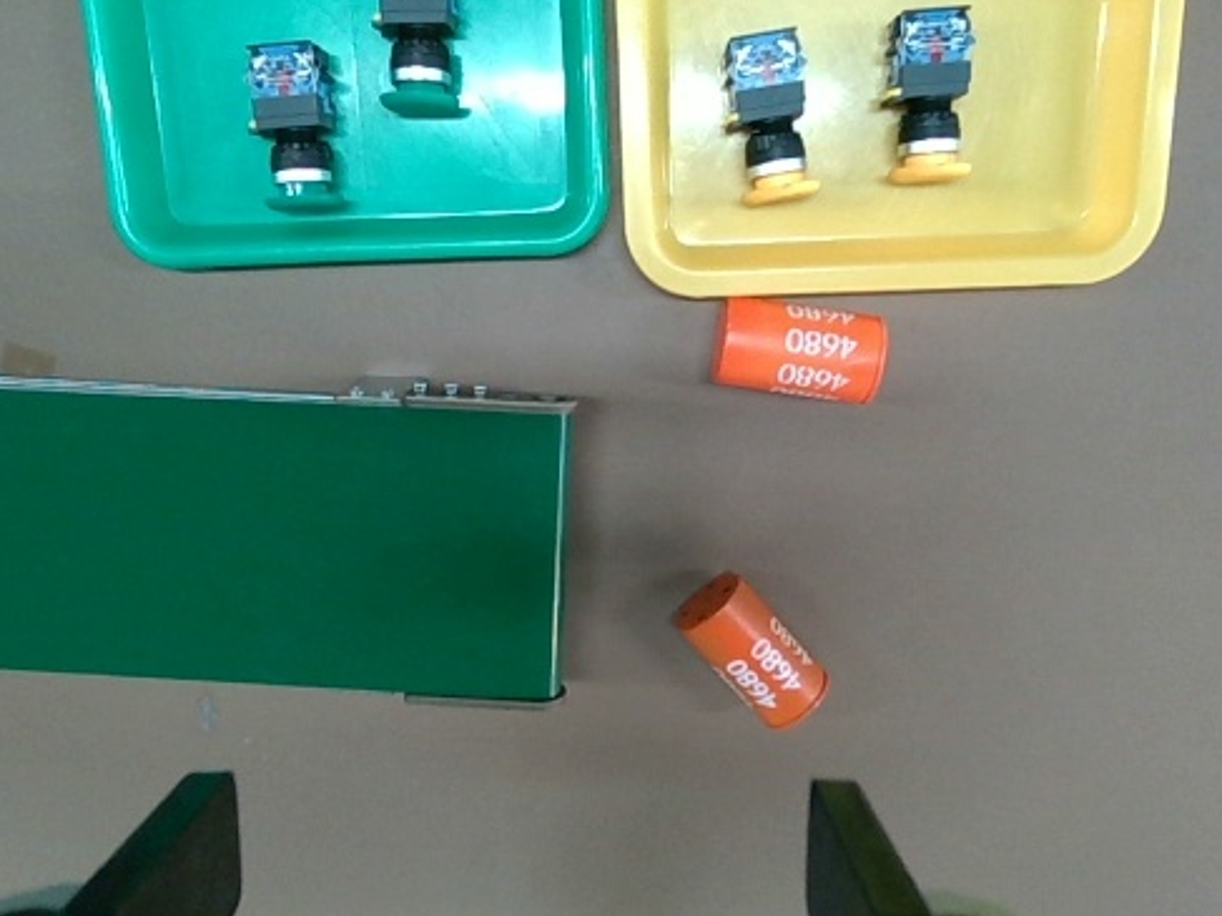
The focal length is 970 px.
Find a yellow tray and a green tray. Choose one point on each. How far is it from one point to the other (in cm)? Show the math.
Yellow tray: at (892, 267), depth ≈ 48.9 cm
Green tray: at (350, 242), depth ≈ 49.4 cm
Gap across the image ≈ 27.5 cm
Depth gap = 49.4 − 48.9 = 0.5 cm
Distance = √(gap across the image² + depth gap²) = √(27.5² + 0.5²) = 27.5 cm
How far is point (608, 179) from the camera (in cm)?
49.3
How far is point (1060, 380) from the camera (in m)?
0.519
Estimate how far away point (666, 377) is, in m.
0.526
